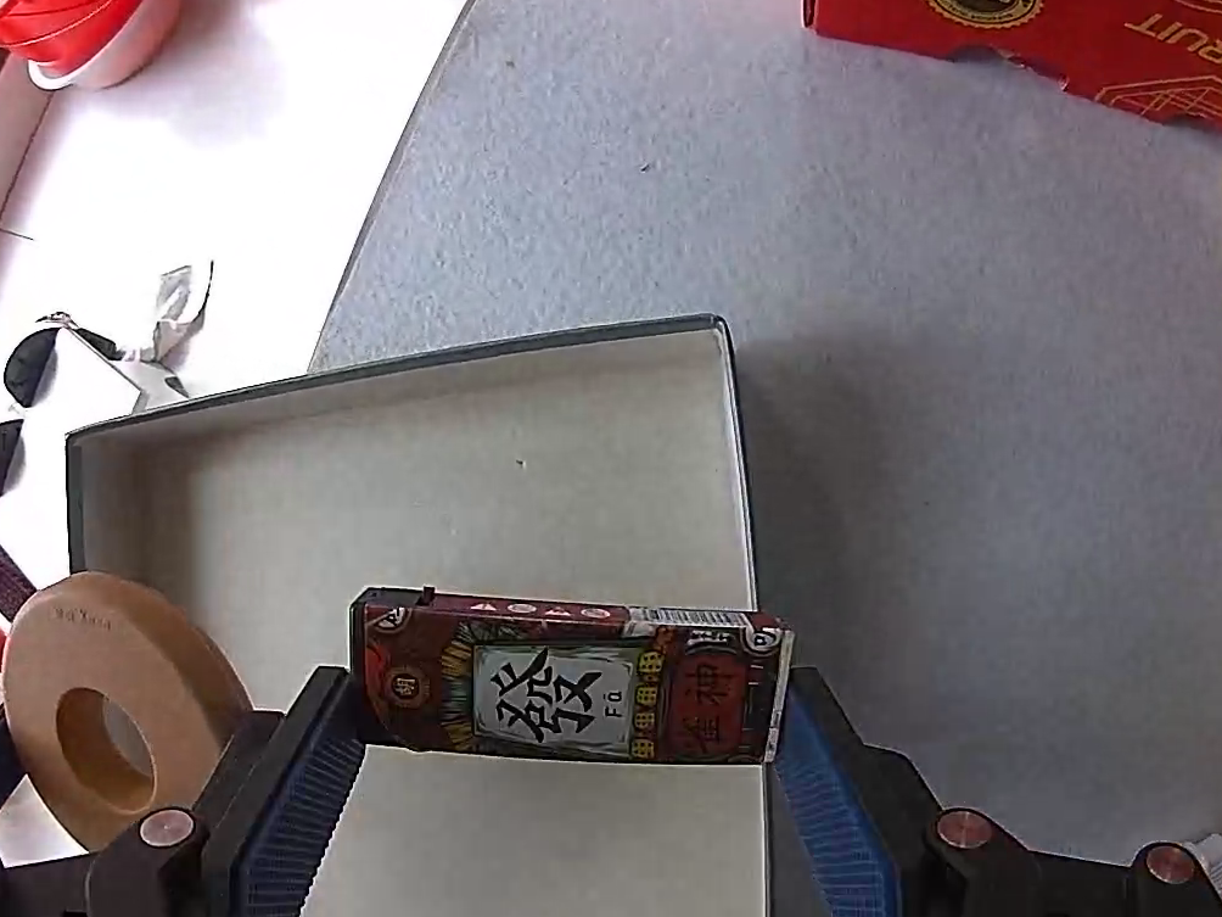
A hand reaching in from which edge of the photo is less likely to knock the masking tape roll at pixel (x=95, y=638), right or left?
Right.
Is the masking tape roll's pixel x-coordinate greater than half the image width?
No.
